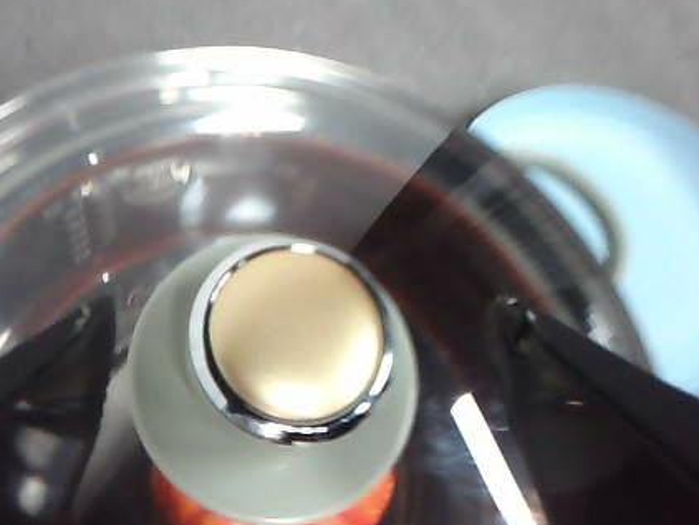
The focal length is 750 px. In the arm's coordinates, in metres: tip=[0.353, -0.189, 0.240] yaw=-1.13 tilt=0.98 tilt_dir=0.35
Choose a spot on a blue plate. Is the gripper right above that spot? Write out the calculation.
Blue plate: pixel (698, 247)
Going straight down, the gripper lands at: (283, 384)
Error right in the image: about 0.260 m
Error up in the image: about 0.157 m
Image right, in the arm's axes = (cos(yaw), sin(yaw)) = (cos(-1.13), sin(-1.13)) = (0.427, -0.904)
Image up, in the arm's axes = (-sin(yaw), cos(yaw)) = (0.904, 0.427)
Move = error right * image right + error up * image up = 0.260 * (0.427, -0.904) + 0.157 * (0.904, 0.427) = (0.253, -0.168) m
Target = tip + move = (0.353, -0.189) + (0.253, -0.168) = (0.606, -0.357) m
Length of the move = sqrt(0.253^2 + (-0.168)^2) = 0.304 m
Lined up (within 0.02 m)? 0.304 >= 0.02, so no
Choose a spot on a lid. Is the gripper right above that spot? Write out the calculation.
Lid: pixel (300, 249)
Going straight down, the gripper lands at: (283, 384)
Error right in the image: about 0.004 m
Error up in the image: about 0.032 m
Image right, in the arm's axes = (cos(yaw), sin(yaw)) = (cos(-1.13), sin(-1.13)) = (0.427, -0.904)
Image up, in the arm's axes = (-sin(yaw), cos(yaw)) = (0.904, 0.427)
Move = error right * image right + error up * image up = 0.004 * (0.427, -0.904) + 0.032 * (0.904, 0.427) = (0.031, 0.010) m
Target = tip + move = (0.353, -0.189) + (0.031, 0.010) = (0.384, -0.179) m
Length of the move = sqrt(0.031^2 + 0.010^2) = 0.033 m
Lined up (within 0.02 m)? 0.033 >= 0.02, so no
